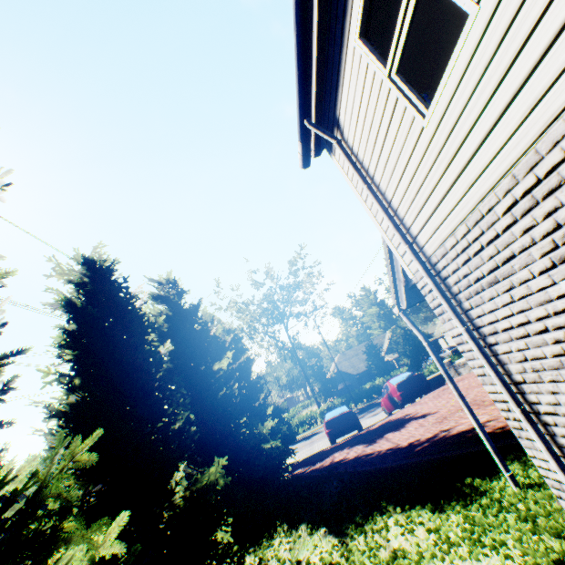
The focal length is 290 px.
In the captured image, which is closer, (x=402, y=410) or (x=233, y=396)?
(x=233, y=396)

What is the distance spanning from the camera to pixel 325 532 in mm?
6424

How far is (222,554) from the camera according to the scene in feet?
20.3

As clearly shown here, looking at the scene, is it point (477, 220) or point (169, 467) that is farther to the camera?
point (169, 467)

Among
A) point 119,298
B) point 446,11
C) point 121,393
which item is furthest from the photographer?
point 119,298

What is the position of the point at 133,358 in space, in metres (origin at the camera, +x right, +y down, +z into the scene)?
(-3.38, 1.72, 6.61)

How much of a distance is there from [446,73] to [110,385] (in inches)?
293

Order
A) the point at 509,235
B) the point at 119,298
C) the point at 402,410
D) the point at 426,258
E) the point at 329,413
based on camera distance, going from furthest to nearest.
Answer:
1. the point at 329,413
2. the point at 402,410
3. the point at 119,298
4. the point at 426,258
5. the point at 509,235

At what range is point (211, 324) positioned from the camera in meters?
19.1

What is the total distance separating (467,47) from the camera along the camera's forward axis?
2312 millimetres

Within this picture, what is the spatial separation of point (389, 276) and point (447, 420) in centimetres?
620

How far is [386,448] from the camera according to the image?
890 cm

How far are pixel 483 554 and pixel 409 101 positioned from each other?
556 cm

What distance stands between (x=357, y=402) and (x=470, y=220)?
38.5 meters

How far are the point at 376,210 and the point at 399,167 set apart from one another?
3.57ft

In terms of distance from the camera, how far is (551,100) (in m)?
1.93

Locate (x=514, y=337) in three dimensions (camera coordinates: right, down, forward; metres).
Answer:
(2.47, 0.59, 3.12)

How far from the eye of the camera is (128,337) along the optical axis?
7.16 m

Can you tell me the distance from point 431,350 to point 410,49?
16.7 ft

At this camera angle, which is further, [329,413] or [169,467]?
[329,413]

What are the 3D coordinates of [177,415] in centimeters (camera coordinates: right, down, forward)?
(-267, 336, 740)

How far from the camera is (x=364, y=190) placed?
493cm

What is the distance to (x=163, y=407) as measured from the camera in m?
6.88
